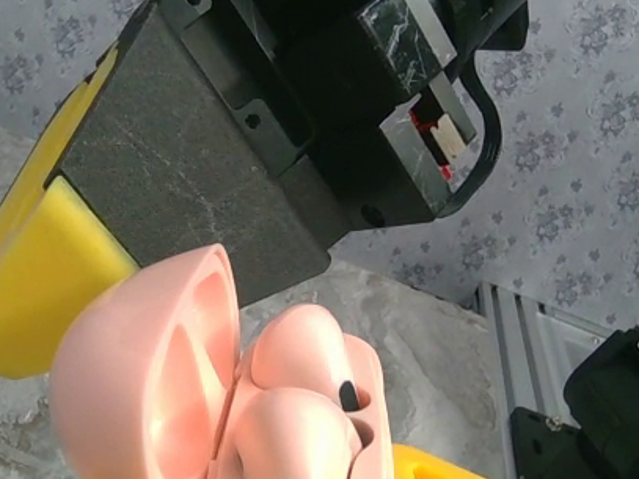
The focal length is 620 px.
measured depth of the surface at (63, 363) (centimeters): 6.2
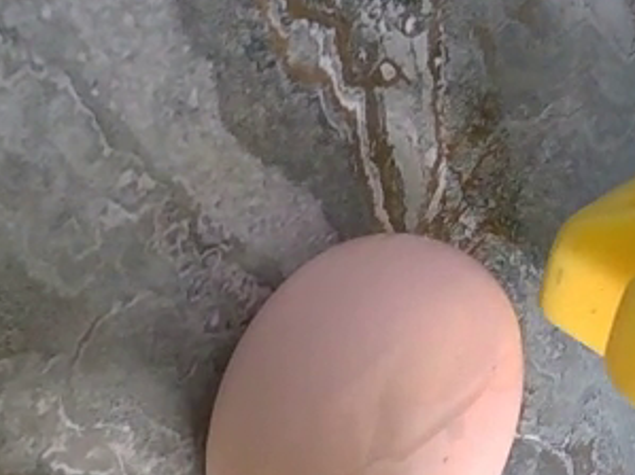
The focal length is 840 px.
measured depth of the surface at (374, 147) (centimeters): 11.4
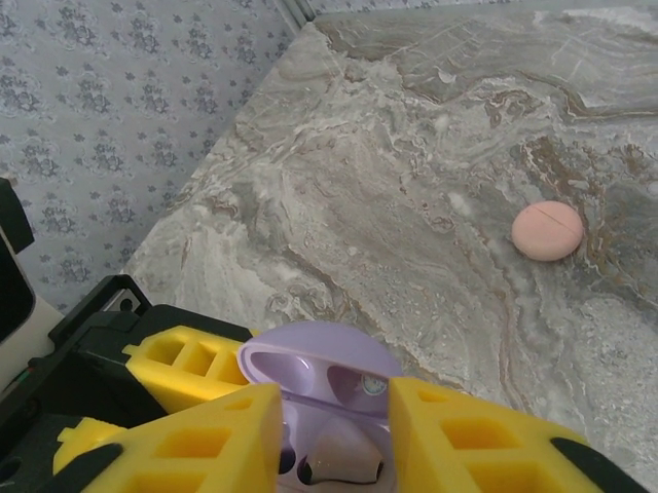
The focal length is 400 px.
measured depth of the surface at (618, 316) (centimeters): 27.3
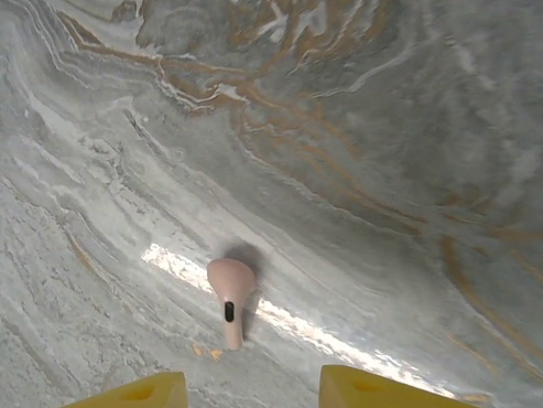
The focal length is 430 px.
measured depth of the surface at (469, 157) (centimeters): 11.9
